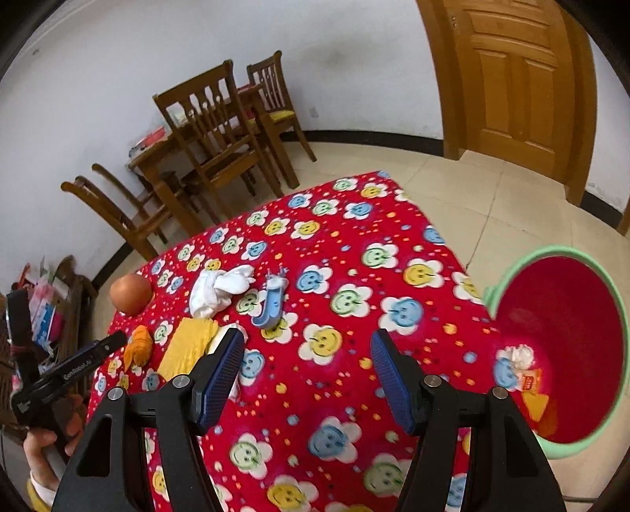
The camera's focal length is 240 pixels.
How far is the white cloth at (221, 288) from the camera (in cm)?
26.5
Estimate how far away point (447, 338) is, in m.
0.164
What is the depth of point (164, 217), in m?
1.122
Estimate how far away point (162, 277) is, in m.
0.371
